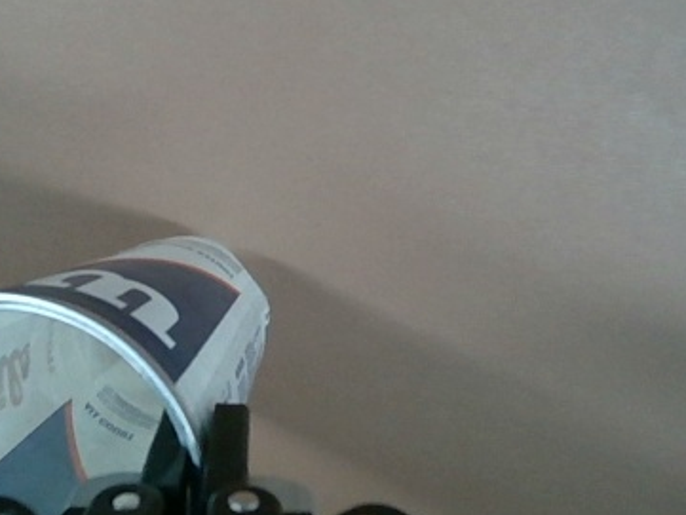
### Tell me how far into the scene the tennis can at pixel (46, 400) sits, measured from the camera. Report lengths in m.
roughly 0.220 meters

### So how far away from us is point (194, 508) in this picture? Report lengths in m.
roughly 0.141 meters

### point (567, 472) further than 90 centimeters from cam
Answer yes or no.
no

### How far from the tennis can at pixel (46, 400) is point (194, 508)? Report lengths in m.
roughly 0.101 meters

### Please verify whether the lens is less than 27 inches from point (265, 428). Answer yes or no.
yes

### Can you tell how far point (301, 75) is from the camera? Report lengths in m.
roughly 0.346 meters

